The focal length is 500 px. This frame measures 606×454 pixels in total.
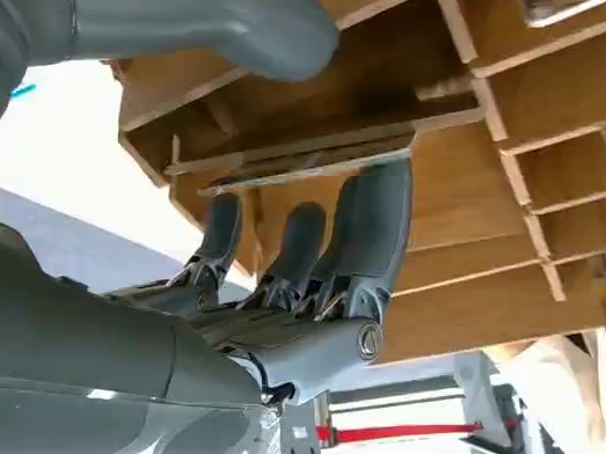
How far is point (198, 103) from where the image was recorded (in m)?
0.200

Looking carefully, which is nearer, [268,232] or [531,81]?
[531,81]

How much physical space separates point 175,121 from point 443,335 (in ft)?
0.441

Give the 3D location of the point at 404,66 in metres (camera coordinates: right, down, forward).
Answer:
(0.036, -0.057, 0.174)

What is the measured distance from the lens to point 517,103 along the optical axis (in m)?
0.144

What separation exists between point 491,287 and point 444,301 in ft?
0.066

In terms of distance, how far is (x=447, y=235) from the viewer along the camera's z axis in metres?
0.177

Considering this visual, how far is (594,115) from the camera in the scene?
13.1cm

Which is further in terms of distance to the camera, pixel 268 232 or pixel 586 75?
pixel 268 232

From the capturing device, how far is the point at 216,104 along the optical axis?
0.205 metres

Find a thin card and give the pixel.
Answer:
(309, 170)

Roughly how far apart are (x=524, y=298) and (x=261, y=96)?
0.131 m

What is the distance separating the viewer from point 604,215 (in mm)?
164

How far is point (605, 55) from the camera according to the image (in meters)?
0.137

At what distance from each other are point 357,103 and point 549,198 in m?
0.076

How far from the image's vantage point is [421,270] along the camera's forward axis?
0.621ft

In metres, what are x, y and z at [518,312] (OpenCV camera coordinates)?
(0.084, 0.033, 0.192)
